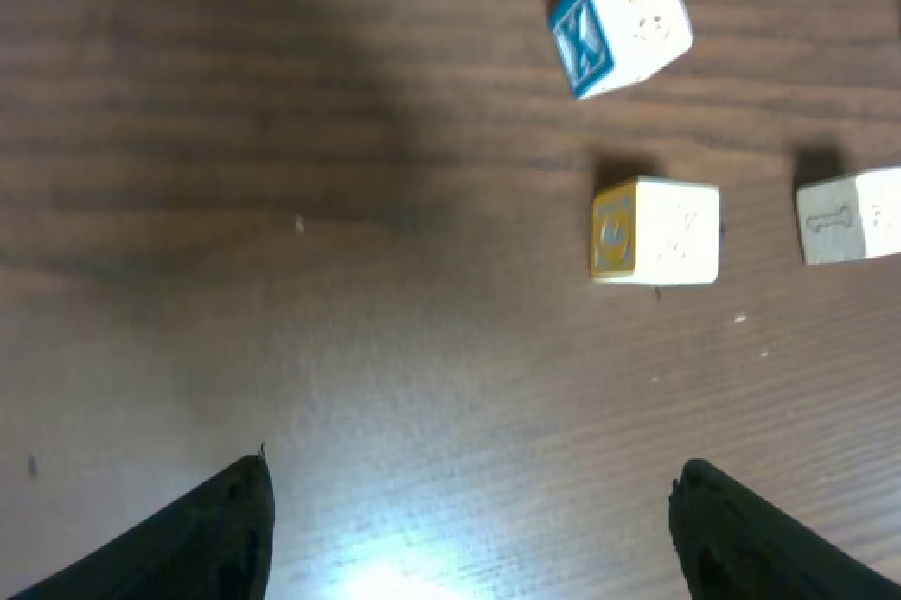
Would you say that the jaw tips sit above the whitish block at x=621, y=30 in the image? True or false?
False.
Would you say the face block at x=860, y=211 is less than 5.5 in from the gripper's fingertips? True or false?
False.
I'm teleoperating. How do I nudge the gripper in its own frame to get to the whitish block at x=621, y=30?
1.8 in right / 2.7 in up / 4.8 in forward.
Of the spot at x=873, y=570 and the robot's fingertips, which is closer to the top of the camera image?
The robot's fingertips.
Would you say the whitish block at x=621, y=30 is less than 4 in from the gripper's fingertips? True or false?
False.
